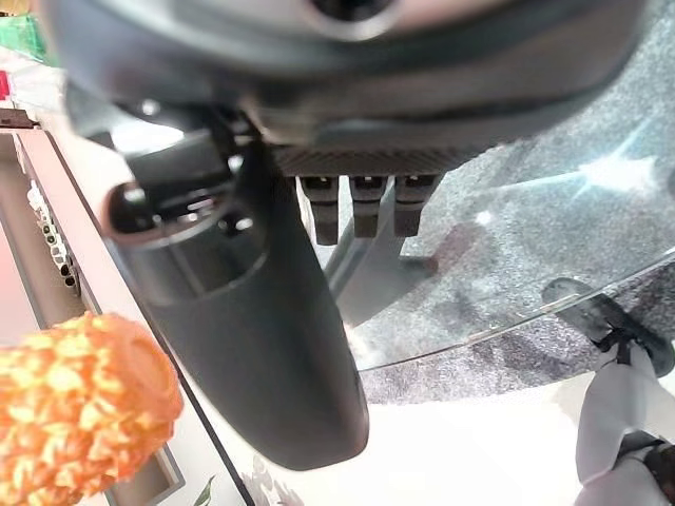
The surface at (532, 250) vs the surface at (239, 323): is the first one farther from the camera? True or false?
true
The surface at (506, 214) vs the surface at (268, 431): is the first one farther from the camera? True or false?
true
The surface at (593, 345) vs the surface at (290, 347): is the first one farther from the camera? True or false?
true
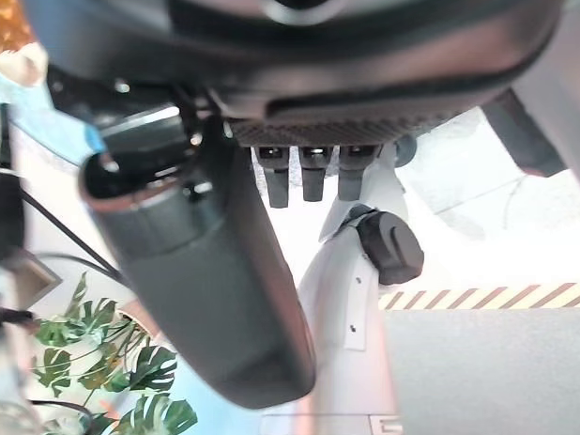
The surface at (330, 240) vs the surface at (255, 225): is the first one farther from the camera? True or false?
true
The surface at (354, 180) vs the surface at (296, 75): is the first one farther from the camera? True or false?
true
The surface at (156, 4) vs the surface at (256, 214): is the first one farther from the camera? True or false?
false
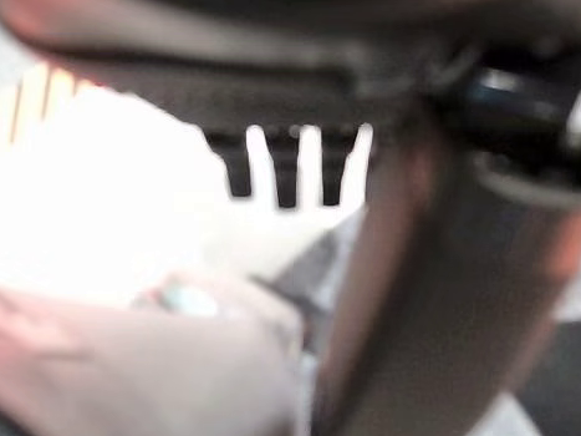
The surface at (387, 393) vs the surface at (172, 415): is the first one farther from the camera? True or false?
false
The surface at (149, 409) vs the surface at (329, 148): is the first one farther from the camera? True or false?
false
